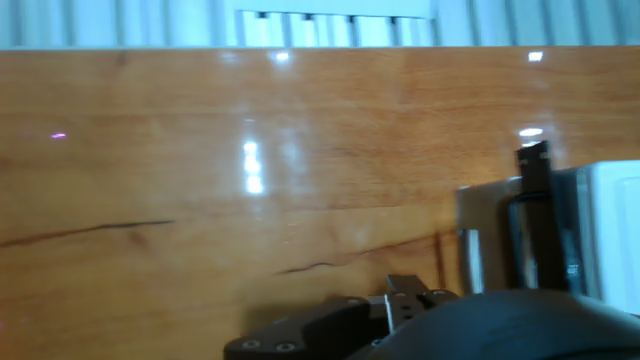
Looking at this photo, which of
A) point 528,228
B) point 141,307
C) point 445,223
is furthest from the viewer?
point 445,223

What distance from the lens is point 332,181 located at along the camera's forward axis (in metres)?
0.451

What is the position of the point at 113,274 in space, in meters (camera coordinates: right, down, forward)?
(-0.194, 0.084, 0.413)

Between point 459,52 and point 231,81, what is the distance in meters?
0.242

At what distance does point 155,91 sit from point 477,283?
1.165ft

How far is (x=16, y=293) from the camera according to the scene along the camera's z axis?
40.0cm

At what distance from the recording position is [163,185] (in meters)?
0.427

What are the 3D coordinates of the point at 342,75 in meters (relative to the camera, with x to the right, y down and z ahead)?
(0.016, -0.109, 0.462)

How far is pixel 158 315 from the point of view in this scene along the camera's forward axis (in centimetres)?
41.6

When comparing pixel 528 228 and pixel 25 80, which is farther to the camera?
pixel 25 80

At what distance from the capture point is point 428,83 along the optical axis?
18.74 inches

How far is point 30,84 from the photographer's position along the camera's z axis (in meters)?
0.416

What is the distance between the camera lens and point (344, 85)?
0.462m

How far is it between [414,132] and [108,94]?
300 millimetres

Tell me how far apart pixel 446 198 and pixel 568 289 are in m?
0.189

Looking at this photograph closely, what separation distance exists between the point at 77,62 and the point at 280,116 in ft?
0.636

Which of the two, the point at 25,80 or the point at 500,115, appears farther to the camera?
the point at 500,115

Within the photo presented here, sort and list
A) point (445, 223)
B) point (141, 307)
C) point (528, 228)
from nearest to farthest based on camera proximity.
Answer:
point (528, 228)
point (141, 307)
point (445, 223)

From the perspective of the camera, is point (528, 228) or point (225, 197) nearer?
point (528, 228)

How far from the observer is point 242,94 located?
44.5 cm

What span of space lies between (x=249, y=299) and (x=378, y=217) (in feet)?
0.487

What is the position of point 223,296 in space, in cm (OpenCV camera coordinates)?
(-9.7, 10.8, 42.6)

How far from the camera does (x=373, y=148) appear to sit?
18.13 inches
